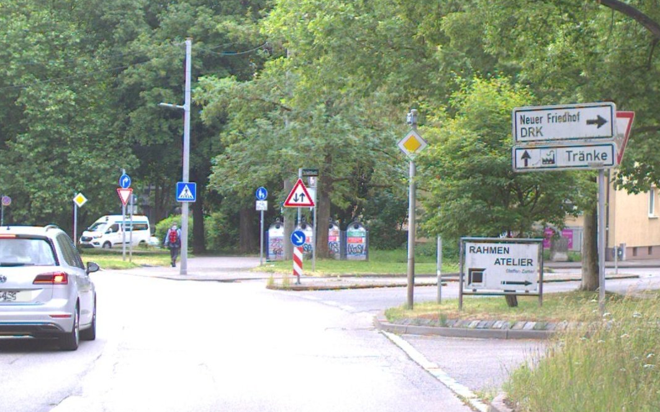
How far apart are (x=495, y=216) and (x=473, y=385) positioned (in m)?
14.4

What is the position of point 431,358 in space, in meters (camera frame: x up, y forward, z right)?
(-1.86, 26.06, 1.24)

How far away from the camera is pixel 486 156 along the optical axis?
118ft

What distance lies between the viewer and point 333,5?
163 feet

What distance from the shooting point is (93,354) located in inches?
1042

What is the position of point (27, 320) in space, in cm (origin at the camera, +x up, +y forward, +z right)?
(-139, 2586, -369)

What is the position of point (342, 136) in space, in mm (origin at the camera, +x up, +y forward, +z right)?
(2335, 71970, 409)

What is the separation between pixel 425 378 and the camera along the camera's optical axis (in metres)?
23.1

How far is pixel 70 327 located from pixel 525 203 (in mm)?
12071

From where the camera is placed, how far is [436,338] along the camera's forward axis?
1189 inches

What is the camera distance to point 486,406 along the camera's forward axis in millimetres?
18590

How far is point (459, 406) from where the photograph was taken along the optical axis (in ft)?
62.7

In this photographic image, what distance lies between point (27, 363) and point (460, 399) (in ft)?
23.7

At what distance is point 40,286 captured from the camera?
2595 centimetres

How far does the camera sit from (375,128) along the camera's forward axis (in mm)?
73800
